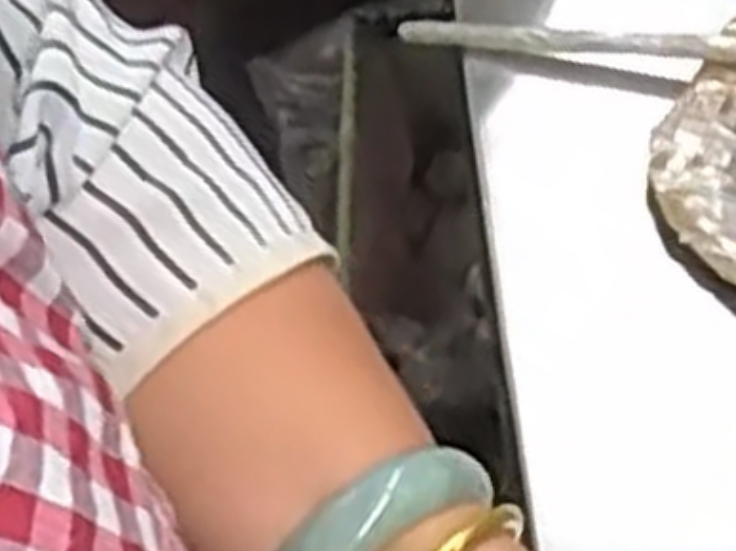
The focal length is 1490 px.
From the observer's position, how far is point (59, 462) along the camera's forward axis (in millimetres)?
252

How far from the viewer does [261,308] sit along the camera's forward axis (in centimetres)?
38.0

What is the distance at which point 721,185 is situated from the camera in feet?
1.55

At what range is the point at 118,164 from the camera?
1.280 feet

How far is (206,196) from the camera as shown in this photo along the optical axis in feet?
1.29

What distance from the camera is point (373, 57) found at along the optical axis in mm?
1119

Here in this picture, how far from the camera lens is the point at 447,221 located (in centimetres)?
114.5

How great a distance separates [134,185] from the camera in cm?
38.8

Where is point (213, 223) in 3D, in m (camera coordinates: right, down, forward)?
(-0.040, -0.014, 0.391)

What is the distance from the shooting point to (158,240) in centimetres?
38.4

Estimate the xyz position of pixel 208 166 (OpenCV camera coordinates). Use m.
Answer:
(-0.042, -0.029, 0.401)

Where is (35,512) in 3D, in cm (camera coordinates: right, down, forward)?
(-5.3, 3.8, 24.5)
